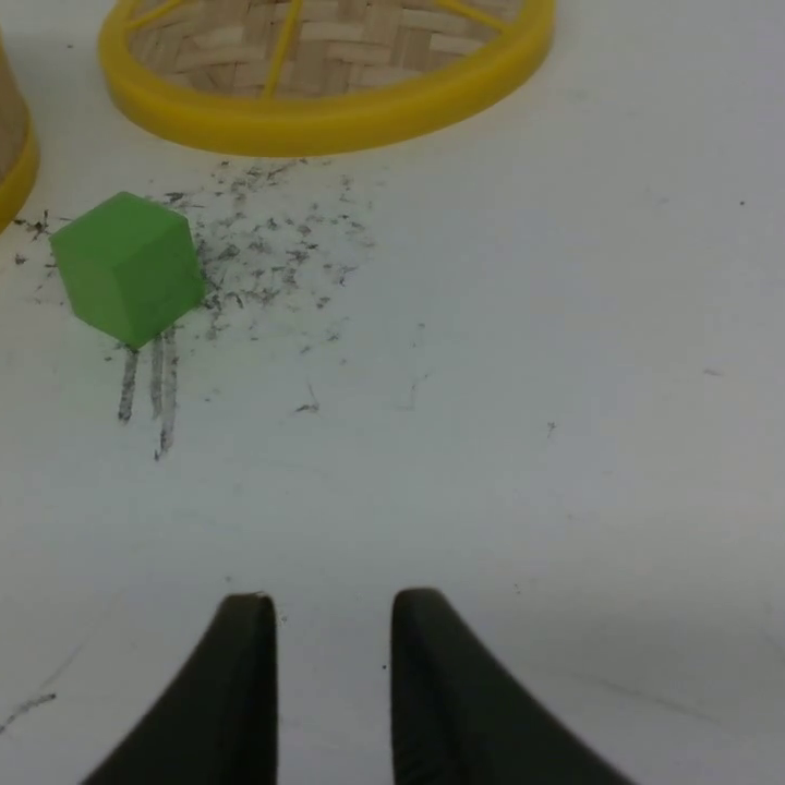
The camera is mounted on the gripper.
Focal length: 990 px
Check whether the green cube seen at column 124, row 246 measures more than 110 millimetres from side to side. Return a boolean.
False

